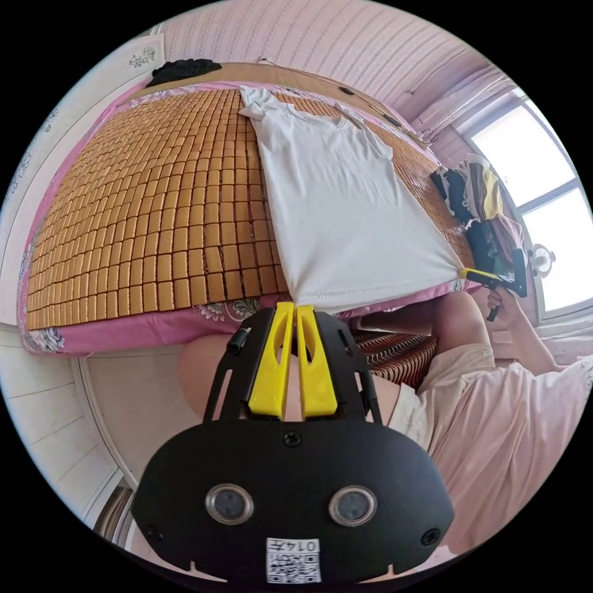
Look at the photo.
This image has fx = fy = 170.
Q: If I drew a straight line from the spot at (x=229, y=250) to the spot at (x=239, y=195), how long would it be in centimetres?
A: 13.3 centimeters
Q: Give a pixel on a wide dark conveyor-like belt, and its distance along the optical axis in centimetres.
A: Can't see any wide dark conveyor-like belt
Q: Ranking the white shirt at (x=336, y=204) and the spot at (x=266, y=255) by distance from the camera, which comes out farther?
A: The white shirt at (x=336, y=204)
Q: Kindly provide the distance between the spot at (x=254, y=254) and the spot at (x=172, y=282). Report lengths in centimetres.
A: 15.7 centimeters
